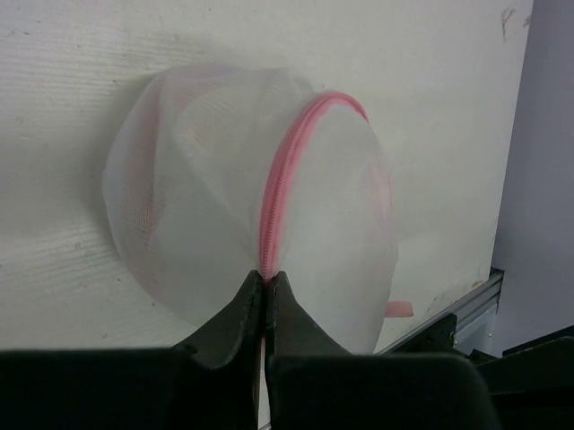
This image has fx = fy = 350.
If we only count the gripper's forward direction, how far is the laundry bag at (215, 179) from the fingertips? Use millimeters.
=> The laundry bag at (215, 179) lies ahead of the gripper tips, along the gripper axis, by 92 millimeters.
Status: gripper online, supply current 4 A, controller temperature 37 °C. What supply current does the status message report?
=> 4 A
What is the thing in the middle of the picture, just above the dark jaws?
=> It is a white mesh bag with a pink zipper.
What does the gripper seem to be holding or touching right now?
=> The pink strip on the pale, see-through fabric
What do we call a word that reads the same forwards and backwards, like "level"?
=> A word like that is called a palindrome.
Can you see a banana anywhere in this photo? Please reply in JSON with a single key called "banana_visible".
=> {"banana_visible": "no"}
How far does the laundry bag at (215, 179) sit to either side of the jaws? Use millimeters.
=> With respect to the gripper tips, the lateral displacement of the laundry bag at (215, 179) is 42 millimeters left.
